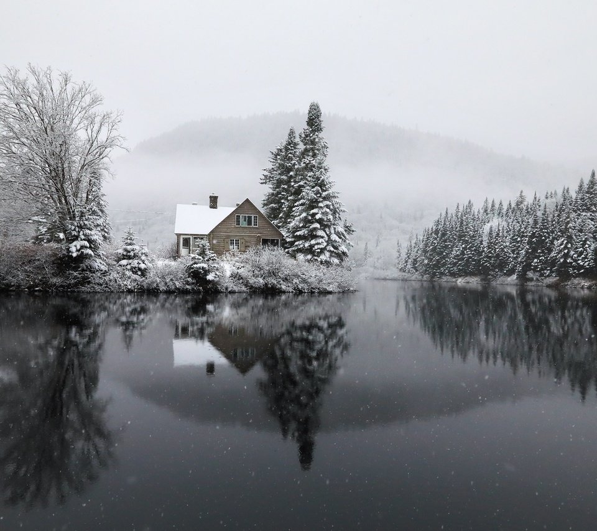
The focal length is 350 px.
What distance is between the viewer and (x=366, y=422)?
19.6 feet

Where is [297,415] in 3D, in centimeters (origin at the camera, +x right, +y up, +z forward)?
(-2, -257, 606)

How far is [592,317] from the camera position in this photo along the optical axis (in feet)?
62.6

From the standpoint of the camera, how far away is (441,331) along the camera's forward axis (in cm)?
1441

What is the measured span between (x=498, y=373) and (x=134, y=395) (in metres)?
8.48

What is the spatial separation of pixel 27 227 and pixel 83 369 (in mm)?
24185

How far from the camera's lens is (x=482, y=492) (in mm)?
4227

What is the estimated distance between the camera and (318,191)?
104ft

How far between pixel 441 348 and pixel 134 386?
353 inches

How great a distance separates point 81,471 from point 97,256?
2450cm

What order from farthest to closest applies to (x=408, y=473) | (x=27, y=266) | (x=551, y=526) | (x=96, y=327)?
(x=27, y=266) > (x=96, y=327) > (x=408, y=473) > (x=551, y=526)

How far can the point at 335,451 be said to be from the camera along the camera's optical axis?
4.99m

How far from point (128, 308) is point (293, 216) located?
63.9ft

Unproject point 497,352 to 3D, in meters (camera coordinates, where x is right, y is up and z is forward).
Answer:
(6.15, -2.71, 10.92)

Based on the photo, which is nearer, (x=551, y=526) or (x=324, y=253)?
(x=551, y=526)

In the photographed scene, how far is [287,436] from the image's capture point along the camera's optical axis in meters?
5.38

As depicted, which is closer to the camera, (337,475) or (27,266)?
(337,475)

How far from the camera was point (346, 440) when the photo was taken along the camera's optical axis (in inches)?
210

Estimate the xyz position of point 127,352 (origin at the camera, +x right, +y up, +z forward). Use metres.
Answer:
(-4.67, -2.38, 9.62)

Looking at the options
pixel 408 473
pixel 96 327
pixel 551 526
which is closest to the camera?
pixel 551 526

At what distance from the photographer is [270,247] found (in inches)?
1239

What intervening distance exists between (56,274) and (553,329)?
2961 cm

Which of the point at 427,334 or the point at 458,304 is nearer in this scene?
the point at 427,334
